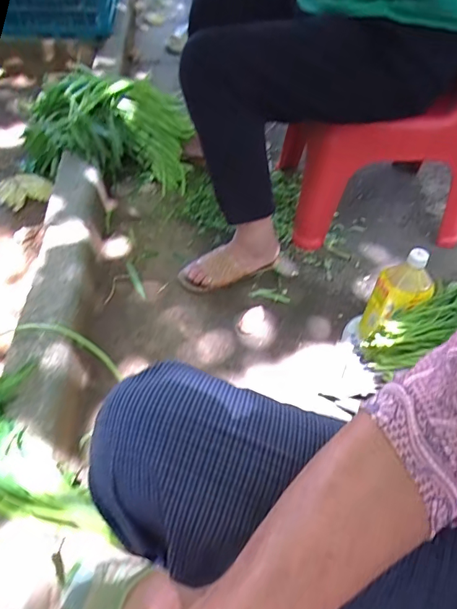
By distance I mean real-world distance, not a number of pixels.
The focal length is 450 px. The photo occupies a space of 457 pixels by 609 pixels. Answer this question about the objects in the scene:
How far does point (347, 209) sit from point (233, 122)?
47.5 centimetres

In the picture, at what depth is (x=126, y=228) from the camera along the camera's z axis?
3.602ft

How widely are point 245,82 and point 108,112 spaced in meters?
0.500

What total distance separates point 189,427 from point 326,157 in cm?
86.7

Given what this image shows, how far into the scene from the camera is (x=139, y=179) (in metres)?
1.204

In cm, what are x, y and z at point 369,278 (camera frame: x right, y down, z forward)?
(32.0, -6.0, 101.0)

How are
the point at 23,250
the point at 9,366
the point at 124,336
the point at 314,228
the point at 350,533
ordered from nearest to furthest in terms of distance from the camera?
1. the point at 350,533
2. the point at 9,366
3. the point at 124,336
4. the point at 23,250
5. the point at 314,228

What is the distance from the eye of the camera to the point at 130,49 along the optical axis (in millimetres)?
1693

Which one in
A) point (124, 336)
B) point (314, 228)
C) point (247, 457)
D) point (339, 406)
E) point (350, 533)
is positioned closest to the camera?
point (350, 533)

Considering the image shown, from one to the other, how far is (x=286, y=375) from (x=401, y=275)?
0.270 meters

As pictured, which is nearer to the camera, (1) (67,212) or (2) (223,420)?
(2) (223,420)

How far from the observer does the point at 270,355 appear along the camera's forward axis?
2.846 ft

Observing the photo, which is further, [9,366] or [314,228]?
[314,228]

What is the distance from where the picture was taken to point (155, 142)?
1.182 meters

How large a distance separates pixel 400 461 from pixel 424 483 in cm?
1.5

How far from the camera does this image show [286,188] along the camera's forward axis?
1.234m

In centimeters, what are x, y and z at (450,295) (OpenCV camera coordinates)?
(37.9, -1.5, 76.2)

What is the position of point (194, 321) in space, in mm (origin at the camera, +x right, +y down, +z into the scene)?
(-72, 35, 929)

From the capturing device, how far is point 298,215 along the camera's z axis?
3.977 ft

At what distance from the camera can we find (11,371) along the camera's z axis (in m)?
0.661

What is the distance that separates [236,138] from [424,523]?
0.732m

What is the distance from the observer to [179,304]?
945 millimetres

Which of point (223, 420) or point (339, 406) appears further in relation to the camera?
point (339, 406)
